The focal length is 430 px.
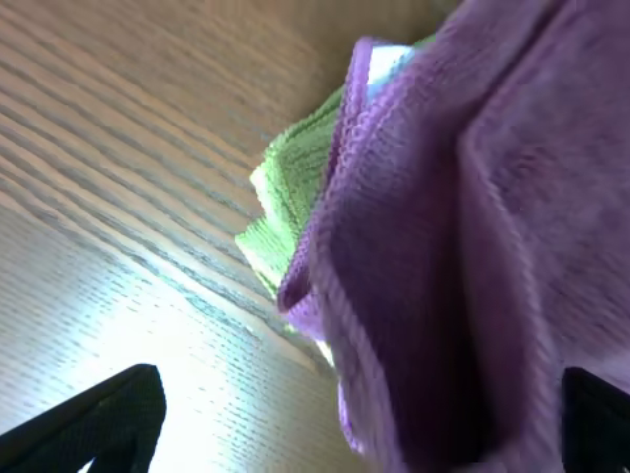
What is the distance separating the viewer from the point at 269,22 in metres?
0.207

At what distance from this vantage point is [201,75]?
209mm

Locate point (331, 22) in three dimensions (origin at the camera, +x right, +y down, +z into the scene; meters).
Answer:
(0.008, -0.104, 0.208)

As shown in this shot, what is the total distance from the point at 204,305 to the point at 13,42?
147 millimetres

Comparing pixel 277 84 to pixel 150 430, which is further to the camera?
pixel 277 84

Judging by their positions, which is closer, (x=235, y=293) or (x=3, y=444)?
(x=3, y=444)

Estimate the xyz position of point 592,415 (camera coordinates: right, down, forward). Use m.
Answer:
(0.053, 0.034, 0.076)

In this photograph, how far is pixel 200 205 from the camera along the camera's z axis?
0.217 meters

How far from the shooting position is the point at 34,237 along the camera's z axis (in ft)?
0.710

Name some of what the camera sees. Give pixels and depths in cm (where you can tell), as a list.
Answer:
- purple cloth (549, 225)
- green cloth (293, 209): 16.4 cm

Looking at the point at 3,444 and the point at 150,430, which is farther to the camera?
the point at 150,430

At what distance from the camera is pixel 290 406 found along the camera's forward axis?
0.234 metres

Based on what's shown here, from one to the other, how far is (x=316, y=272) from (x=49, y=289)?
0.606 ft

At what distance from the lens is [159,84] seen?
0.209 meters

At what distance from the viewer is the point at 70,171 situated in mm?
213

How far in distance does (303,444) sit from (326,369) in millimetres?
45

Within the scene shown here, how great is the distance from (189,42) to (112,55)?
36mm

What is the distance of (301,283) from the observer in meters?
0.149
